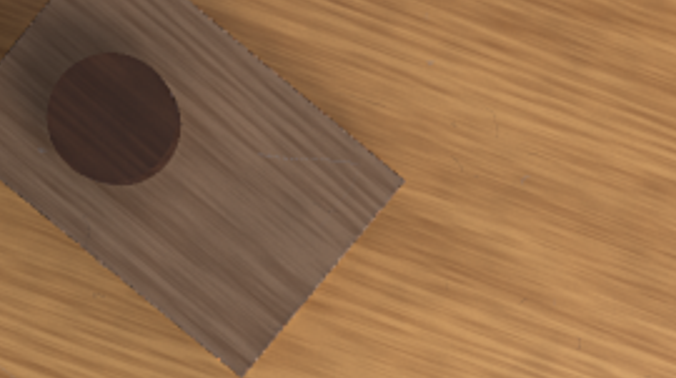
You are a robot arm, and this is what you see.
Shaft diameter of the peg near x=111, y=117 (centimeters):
4 cm
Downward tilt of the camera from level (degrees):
85 degrees
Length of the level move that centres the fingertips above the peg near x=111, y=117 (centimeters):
9 cm
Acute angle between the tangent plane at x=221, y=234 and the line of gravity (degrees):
90 degrees
